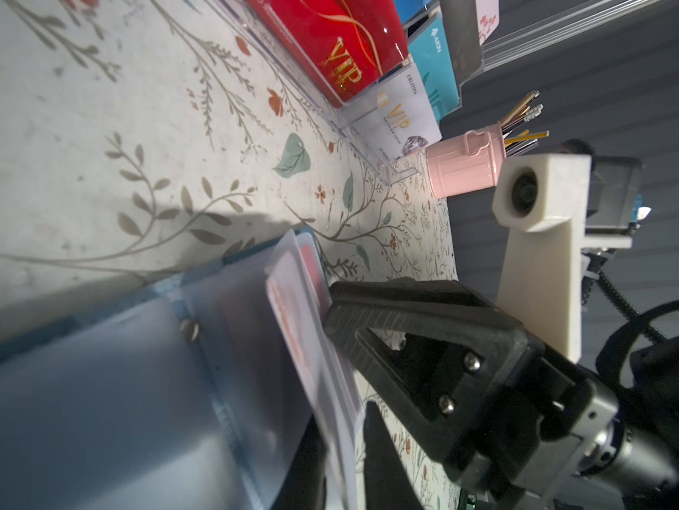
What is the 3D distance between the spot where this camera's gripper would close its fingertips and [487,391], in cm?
6.3

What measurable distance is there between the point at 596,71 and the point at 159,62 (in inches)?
31.39

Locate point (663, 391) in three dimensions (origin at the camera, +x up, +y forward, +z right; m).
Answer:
(-0.060, 0.132, 0.154)

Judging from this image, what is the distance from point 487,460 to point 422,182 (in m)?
0.374

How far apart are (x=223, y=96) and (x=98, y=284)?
0.258 ft

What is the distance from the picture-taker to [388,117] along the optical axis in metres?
0.215

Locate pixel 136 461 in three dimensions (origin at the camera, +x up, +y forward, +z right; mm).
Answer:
(-48, 72, -50)

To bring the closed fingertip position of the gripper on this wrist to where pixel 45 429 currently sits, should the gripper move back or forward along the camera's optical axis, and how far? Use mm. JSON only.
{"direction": "back", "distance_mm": 34}

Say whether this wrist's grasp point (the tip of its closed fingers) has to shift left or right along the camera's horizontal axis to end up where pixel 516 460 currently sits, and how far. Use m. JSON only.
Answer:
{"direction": "right", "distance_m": 0.066}

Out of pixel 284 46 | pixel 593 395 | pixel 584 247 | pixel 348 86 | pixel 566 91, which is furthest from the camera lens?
pixel 566 91

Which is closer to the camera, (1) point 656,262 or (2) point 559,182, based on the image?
(2) point 559,182

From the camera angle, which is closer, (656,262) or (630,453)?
(630,453)

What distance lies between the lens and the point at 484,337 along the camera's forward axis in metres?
0.112

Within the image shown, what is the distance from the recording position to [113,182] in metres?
0.077

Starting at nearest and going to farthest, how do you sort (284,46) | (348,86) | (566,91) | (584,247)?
(584,247)
(284,46)
(348,86)
(566,91)

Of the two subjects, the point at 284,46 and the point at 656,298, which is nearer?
the point at 284,46

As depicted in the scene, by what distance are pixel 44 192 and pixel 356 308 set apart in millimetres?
99

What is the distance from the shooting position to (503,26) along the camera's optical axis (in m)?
0.595

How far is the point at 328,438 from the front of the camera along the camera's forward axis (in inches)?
3.12

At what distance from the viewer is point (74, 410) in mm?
64

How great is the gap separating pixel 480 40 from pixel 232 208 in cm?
25.8

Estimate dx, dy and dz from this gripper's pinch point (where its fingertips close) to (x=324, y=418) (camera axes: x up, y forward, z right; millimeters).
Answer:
(7, -12, -5)

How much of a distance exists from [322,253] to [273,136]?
0.062m

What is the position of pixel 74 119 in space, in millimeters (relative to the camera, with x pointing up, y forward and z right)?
(31, 71, -65)

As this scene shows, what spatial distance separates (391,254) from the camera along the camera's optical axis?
26.7cm

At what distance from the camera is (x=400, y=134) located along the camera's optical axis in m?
0.236

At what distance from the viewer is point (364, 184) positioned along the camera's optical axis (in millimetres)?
229
